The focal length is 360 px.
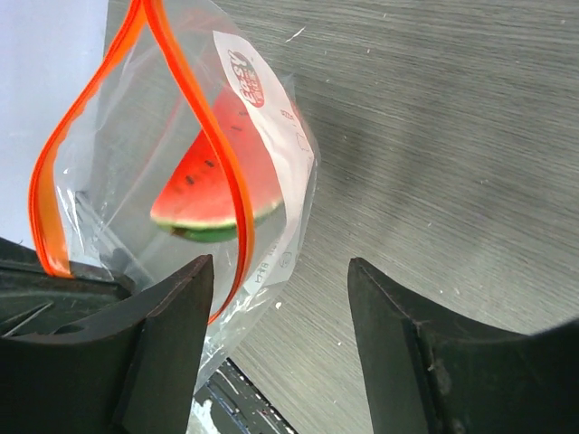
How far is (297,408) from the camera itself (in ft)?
1.24

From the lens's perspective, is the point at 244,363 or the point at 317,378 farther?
the point at 244,363

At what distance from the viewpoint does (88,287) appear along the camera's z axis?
0.17 meters

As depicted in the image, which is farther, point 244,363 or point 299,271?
point 244,363

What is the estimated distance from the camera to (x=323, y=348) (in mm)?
346

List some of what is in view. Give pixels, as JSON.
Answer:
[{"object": "bag", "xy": [136, 181]}, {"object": "green rind", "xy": [210, 235]}]

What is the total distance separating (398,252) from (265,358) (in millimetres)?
209

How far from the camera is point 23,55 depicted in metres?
0.57

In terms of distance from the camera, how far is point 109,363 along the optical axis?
60mm

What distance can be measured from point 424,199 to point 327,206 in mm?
89

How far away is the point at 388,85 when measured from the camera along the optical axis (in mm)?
278

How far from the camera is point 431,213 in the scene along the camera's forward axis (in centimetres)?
26.5

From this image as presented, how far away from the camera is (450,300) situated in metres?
0.26

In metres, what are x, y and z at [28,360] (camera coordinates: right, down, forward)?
(-0.033, 0.018, 0.045)

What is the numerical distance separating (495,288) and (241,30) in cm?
34.3

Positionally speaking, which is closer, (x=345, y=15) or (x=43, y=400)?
(x=43, y=400)

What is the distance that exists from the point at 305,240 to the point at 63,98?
0.57 m

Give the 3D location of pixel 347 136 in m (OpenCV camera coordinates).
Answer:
(0.054, -0.073, 0.306)
